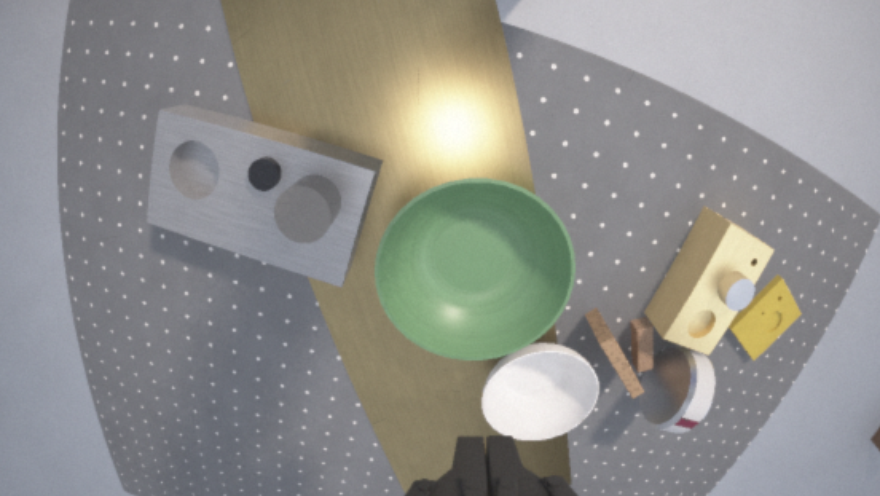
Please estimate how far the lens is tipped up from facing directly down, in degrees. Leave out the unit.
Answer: 22
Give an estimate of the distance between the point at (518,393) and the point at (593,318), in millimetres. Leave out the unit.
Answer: 110
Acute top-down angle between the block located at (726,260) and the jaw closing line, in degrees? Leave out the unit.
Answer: 68
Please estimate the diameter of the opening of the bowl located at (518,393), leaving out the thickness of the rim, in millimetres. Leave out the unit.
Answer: 106
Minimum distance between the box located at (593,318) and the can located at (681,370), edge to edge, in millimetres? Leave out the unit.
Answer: 24
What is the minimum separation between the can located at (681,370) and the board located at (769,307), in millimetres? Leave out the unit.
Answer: 50
